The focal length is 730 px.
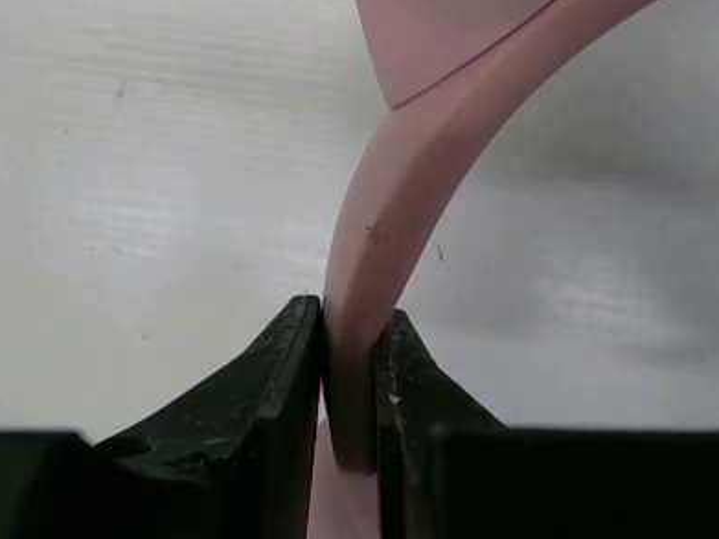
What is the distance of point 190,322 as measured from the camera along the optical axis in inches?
13.06

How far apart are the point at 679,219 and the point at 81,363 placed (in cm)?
27.6

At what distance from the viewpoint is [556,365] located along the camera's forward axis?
0.325 metres

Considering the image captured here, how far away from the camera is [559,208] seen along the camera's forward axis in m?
0.294

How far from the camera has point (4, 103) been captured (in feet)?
0.968

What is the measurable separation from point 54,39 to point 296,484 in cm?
23.9

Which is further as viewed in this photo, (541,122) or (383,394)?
(541,122)

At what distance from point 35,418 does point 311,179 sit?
0.190 m

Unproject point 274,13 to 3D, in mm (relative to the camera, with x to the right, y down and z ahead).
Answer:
(-32, -97, 271)

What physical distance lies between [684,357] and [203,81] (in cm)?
23.8

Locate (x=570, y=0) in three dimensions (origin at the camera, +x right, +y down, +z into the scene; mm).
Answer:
(33, -42, 110)

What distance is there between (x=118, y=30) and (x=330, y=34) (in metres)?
0.083

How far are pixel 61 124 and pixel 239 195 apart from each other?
0.078 meters

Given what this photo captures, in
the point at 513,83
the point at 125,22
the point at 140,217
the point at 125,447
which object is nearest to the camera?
the point at 125,447

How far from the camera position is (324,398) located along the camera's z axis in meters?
0.130

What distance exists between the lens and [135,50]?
0.282 m

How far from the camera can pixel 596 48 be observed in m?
0.267

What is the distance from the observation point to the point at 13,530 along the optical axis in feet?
0.113

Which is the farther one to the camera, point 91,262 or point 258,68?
point 91,262

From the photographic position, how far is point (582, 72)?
271mm

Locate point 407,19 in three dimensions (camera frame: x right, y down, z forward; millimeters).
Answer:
(8, -41, 116)

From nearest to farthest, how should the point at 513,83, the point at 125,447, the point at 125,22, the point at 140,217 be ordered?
the point at 125,447
the point at 513,83
the point at 125,22
the point at 140,217

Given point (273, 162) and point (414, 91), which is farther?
point (273, 162)
